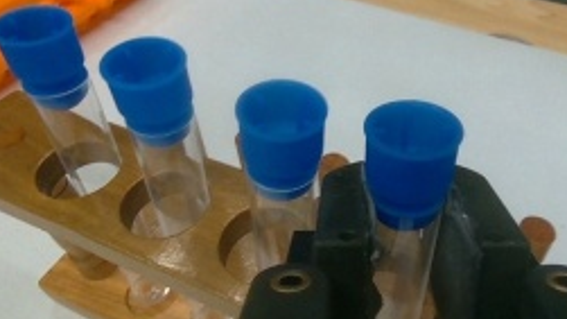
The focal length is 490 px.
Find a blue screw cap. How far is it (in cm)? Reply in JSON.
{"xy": [414, 130], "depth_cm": 7.4}
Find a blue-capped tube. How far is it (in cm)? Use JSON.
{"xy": [281, 107], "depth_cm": 8.9}
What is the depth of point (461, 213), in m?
0.08
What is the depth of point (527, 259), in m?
0.07
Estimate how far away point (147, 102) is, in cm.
9.6
